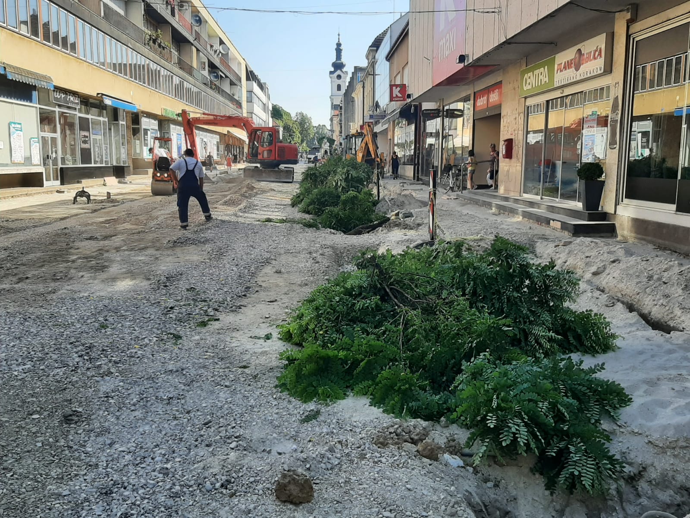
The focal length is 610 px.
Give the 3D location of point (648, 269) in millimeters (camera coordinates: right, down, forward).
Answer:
(3636, 126, 7258)

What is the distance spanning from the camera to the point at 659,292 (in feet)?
21.7

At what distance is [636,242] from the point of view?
10.3m

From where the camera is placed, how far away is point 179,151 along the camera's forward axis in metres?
49.4

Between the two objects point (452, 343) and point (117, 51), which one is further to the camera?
point (117, 51)

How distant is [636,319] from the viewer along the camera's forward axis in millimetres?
6367

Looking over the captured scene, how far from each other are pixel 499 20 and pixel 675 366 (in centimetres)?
1175

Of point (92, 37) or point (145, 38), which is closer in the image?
point (92, 37)

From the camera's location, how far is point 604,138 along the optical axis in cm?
1191

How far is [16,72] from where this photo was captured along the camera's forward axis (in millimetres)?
21203

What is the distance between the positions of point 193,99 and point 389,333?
52531mm

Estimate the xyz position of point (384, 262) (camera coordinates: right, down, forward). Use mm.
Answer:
(405, 34, 6289)

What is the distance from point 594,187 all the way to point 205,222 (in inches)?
333

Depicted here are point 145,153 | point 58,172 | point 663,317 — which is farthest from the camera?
point 145,153

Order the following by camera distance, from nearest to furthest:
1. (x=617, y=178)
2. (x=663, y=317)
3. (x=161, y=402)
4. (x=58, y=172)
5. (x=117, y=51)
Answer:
1. (x=161, y=402)
2. (x=663, y=317)
3. (x=617, y=178)
4. (x=58, y=172)
5. (x=117, y=51)

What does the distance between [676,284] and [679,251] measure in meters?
2.93

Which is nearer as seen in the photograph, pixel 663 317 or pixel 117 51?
pixel 663 317

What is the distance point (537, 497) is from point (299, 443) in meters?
1.43

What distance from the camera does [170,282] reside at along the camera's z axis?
8078 mm

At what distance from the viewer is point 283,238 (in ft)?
40.4

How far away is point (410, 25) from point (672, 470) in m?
30.3

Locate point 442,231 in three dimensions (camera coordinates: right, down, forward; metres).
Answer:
(1.94, -0.56, 12.12)

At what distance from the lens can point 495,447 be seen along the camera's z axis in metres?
3.58
